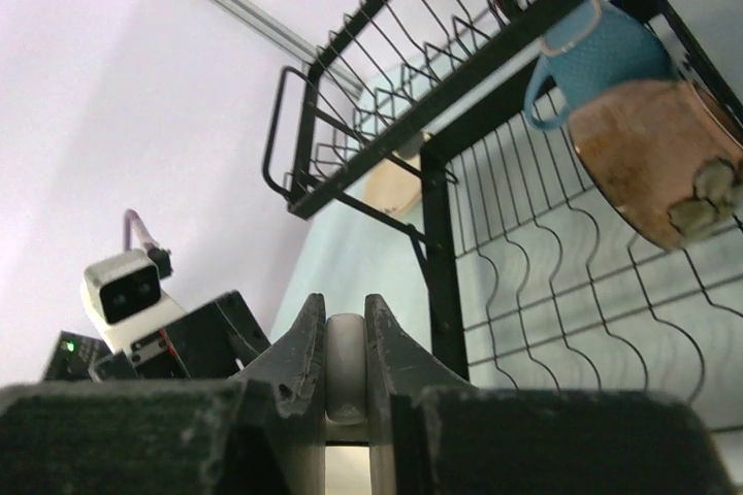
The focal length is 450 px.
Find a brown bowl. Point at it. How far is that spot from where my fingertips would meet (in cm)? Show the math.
Where the fingertips would meet: pixel (347, 301), depth ≈ 14.9 cm
Brown bowl: pixel (656, 138), depth ≈ 27.3 cm
Ahead = object depth - fingertip depth = 27.3 - 14.9 = 12.4 cm
Right of the fingertips ≈ 19.2 cm
Down from the fingertips ≈ -8.6 cm
Distance = sqrt(ahead^2 + right^2 + down^2) = sqrt(12.4^2 + 19.2^2 + (-8.6)^2) = 24.4 cm
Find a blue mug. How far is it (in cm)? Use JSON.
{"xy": [602, 51], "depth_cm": 34.7}
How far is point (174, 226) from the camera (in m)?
0.813
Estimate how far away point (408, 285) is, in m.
0.594
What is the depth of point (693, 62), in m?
0.323
